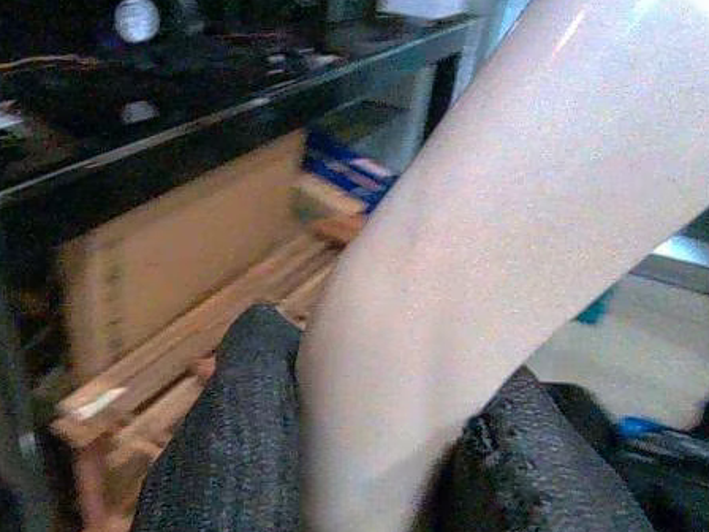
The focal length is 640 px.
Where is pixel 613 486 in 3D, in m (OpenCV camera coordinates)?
(0.025, 0.021, 0.063)

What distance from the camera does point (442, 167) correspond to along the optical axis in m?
0.064

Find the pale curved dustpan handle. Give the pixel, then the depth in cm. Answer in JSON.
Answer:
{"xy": [537, 127], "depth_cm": 6.2}

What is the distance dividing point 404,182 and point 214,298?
709 mm

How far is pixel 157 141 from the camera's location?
583 millimetres

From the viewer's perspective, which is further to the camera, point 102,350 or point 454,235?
point 102,350

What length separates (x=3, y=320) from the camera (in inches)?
19.23

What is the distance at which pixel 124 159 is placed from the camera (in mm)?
547

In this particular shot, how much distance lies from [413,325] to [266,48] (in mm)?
850

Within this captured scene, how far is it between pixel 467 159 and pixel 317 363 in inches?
1.08

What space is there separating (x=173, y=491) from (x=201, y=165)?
631 mm

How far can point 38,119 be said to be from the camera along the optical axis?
56.0 cm

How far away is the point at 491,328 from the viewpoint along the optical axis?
0.217ft

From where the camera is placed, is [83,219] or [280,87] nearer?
[83,219]

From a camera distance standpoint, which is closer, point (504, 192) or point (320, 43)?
point (504, 192)

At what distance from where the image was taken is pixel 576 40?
61 millimetres

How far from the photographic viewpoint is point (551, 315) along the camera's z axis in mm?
65

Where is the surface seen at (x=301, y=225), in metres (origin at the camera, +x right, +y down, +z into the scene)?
(-0.085, -0.064, 1.009)
